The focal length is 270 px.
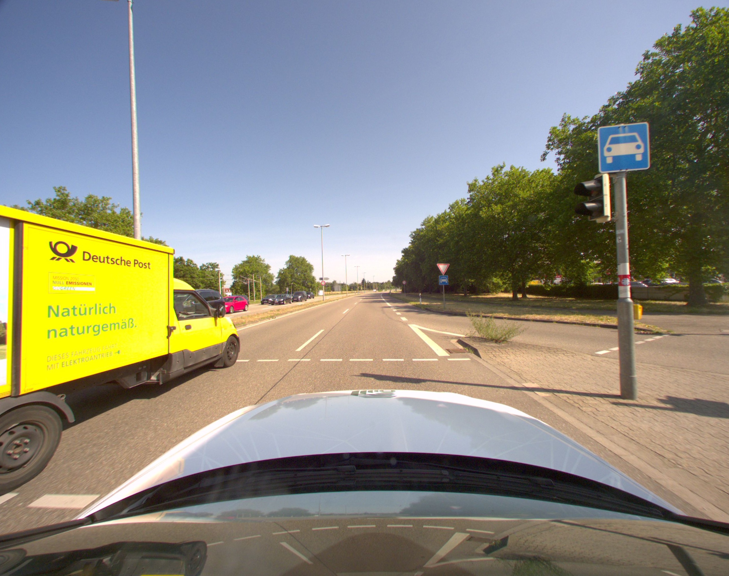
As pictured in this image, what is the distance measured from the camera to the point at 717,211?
12515 millimetres

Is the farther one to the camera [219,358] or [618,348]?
[618,348]

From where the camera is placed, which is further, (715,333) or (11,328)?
(715,333)

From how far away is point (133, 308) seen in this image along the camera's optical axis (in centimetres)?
325

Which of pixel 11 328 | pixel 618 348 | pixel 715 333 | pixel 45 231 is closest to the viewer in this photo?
pixel 11 328

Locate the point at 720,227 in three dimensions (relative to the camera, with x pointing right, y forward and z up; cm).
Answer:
(1661, 1291, 276)

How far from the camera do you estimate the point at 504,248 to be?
1218 inches

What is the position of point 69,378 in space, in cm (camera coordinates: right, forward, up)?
(-280, 254, -84)

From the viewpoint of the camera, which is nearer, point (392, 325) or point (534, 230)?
point (392, 325)

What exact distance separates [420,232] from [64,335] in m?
48.4

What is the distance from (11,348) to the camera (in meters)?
2.16

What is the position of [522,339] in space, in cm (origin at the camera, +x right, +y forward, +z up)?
(433, 770, -149)

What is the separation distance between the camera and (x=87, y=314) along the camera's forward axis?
275 cm

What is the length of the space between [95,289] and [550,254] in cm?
3451

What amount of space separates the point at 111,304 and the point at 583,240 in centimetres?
2623

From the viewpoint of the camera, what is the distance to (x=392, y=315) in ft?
52.4

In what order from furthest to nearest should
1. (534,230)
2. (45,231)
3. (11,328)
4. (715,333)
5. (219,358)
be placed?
(534,230) → (715,333) → (219,358) → (45,231) → (11,328)

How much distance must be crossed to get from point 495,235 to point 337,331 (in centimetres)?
2808

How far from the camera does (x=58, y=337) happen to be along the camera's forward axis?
2.49m

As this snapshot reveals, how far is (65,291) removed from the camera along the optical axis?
2.56 m

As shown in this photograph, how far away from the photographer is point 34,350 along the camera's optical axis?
2.31 metres

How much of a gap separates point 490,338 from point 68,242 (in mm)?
8010

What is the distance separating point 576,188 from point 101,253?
5841 mm
